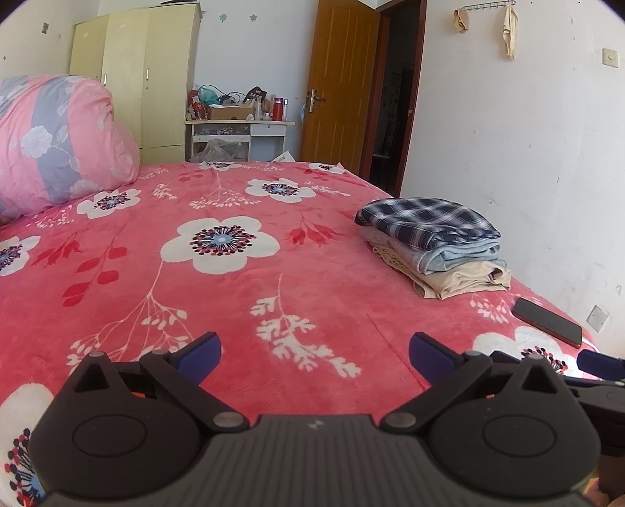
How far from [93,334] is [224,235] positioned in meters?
0.355

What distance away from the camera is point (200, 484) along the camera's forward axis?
39 millimetres

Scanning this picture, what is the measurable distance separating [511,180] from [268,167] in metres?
1.201

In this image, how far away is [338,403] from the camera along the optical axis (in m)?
0.275

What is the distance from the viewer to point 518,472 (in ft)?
0.116

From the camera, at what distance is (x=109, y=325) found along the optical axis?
32.6 cm

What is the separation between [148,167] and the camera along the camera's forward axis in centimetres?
117.9

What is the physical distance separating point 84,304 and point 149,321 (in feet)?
0.461

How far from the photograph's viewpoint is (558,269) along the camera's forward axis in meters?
0.966

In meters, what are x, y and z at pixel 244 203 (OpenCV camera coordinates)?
(-0.195, -0.178, 0.780)

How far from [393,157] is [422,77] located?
4.432 ft

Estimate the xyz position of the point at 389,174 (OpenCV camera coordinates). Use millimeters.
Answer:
(836, -1045, 3064)

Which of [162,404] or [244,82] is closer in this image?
[162,404]

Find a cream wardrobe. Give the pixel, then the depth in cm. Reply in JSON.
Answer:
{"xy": [148, 77], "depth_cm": 155.1}

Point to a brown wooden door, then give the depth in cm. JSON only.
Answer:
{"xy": [340, 89], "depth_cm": 217.6}

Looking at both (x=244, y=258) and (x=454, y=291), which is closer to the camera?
(x=454, y=291)

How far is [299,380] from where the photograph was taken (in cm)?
29.8

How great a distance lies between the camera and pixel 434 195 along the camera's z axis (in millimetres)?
1775

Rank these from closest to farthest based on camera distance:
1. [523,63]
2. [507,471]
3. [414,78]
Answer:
[507,471] < [523,63] < [414,78]

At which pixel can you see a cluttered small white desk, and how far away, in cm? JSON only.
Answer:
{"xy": [238, 128], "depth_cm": 203.7}
